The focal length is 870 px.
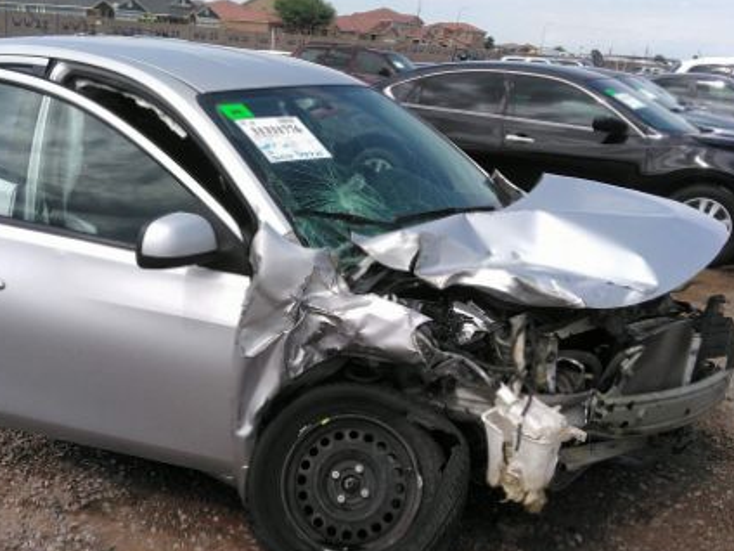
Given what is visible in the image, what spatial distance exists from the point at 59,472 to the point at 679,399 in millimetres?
2501

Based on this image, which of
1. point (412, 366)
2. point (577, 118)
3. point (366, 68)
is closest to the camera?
point (412, 366)

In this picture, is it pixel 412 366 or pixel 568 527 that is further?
pixel 568 527

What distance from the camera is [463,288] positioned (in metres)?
2.99

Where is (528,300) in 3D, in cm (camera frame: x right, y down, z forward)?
(52, 8, 287)

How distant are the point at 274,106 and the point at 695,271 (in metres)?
1.69

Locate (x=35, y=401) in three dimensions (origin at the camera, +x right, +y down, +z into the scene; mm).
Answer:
(-1259, 476, 3230)

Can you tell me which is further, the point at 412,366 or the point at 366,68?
the point at 366,68

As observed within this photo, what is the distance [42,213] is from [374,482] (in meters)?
1.62

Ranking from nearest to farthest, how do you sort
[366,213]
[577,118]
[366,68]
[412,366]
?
[412,366], [366,213], [577,118], [366,68]

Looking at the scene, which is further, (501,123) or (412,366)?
(501,123)

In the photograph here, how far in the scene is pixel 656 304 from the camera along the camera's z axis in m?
3.48

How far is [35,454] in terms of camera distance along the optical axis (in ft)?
12.4

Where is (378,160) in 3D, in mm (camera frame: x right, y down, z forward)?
(45, -482, 3708)

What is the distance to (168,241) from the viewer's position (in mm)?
2791

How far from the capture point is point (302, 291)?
2.81 m

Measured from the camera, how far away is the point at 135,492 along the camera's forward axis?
352 centimetres

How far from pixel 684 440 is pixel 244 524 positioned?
1.83 meters

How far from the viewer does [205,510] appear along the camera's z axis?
11.2 ft

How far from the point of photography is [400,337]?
2.73m

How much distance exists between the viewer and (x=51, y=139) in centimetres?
334

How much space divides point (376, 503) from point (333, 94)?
6.27 feet

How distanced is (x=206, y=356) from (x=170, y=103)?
0.96 metres
